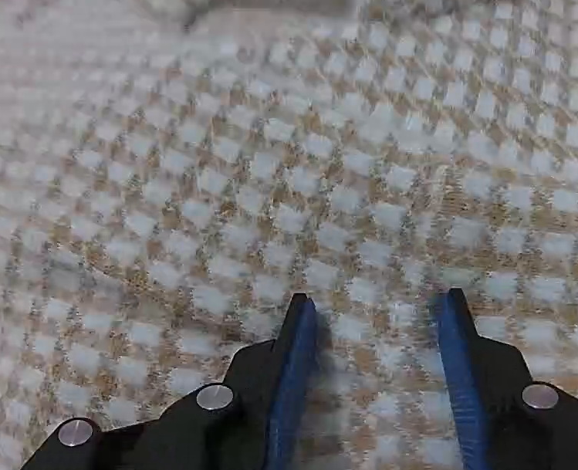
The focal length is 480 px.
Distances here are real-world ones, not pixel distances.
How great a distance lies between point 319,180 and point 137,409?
0.247ft

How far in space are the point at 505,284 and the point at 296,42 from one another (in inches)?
4.19

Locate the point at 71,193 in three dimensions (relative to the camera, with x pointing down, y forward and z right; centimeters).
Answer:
(-1.2, 13.9, -6.9)

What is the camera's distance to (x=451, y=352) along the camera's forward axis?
0.093m

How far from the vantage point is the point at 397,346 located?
104 mm

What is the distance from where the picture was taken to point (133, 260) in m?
0.124

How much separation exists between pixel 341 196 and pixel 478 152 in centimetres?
3.9

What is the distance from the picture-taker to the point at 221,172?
133 millimetres

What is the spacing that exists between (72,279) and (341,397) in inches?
3.10

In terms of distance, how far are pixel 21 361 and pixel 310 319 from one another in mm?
84

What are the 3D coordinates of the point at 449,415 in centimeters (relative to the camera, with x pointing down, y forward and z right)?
(3.9, 9.3, 3.3)

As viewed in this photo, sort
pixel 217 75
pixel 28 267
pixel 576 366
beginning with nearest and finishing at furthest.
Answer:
pixel 576 366
pixel 28 267
pixel 217 75

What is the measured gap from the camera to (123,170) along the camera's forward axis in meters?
0.140

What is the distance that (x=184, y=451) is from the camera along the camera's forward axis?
0.226 ft

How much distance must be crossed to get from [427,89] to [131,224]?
0.312ft

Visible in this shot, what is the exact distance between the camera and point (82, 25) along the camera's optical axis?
0.650 feet

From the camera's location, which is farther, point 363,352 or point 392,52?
point 392,52

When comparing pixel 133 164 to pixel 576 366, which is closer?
pixel 576 366

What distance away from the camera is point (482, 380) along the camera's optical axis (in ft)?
0.258

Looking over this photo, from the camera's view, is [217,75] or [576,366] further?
[217,75]

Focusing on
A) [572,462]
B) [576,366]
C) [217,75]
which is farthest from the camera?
[217,75]

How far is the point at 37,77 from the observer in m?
0.184

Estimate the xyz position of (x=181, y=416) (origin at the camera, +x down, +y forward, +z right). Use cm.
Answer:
(3.1, 7.7, -1.9)
